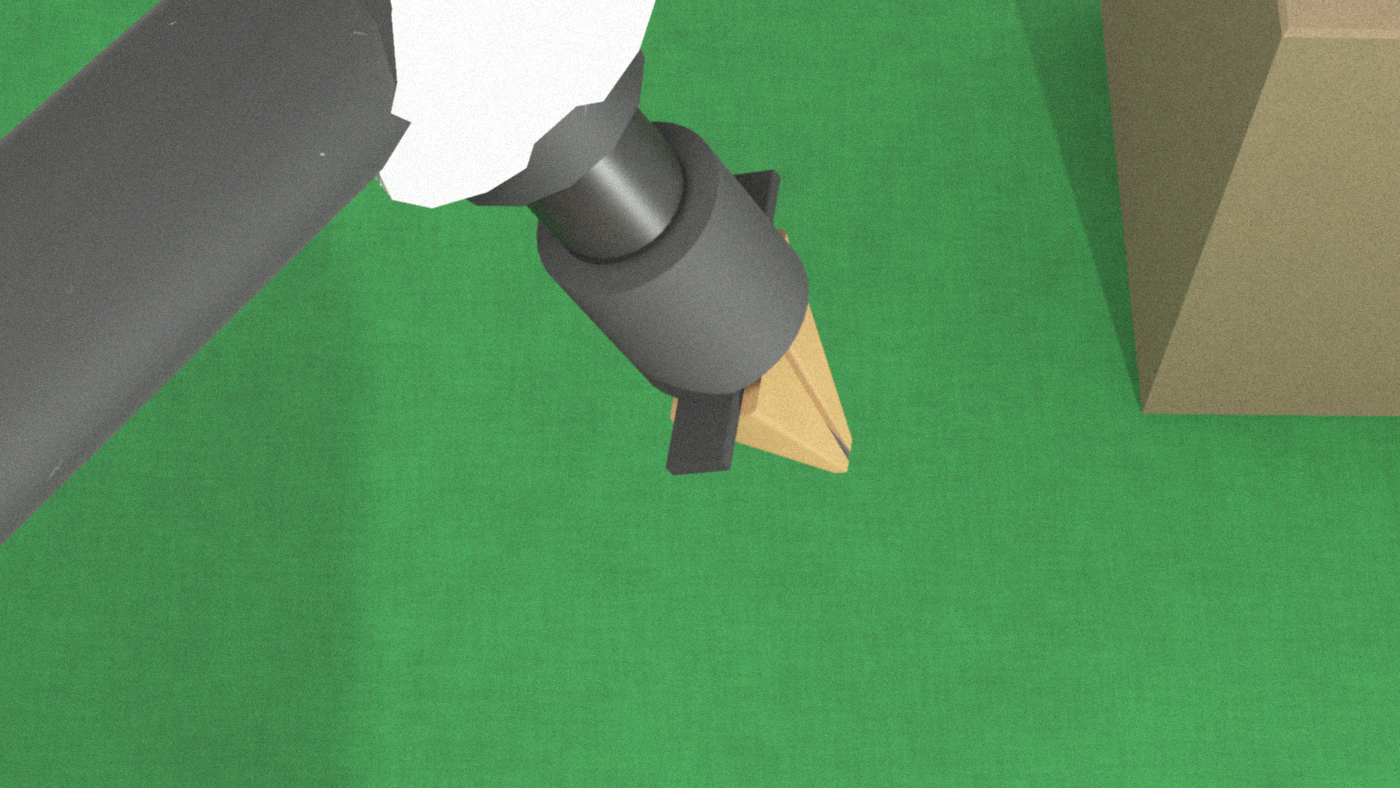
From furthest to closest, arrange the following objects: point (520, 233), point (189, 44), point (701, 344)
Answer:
point (520, 233) > point (701, 344) > point (189, 44)

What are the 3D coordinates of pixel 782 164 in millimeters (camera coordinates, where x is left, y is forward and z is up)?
(-62, 2535, 173)

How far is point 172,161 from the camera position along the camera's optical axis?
2.596 feet

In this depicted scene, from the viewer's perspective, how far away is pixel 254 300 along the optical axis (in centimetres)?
244.6

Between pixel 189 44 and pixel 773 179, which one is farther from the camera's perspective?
pixel 773 179

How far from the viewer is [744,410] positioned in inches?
40.12

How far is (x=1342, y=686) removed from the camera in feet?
7.71

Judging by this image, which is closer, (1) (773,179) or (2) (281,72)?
(2) (281,72)

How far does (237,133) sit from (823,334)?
1.67 meters

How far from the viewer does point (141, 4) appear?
2568 mm

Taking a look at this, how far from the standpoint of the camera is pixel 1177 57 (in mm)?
2337

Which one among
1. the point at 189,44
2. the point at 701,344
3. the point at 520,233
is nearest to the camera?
the point at 189,44

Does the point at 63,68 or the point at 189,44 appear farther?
the point at 63,68

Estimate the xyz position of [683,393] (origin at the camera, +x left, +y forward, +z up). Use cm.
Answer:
(0.5, 101.9, 0.0)

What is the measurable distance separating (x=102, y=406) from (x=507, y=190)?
179mm

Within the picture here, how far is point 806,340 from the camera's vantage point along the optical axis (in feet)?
3.49

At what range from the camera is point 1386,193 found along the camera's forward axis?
2194mm

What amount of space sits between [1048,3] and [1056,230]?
0.688ft

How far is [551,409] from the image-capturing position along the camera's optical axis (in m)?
2.42

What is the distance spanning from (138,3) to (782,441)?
1.61 m

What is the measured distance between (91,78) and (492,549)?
61.50 inches

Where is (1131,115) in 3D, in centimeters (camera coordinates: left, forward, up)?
(-32.0, 249.6, 20.7)

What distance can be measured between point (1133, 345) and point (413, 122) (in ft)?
5.48
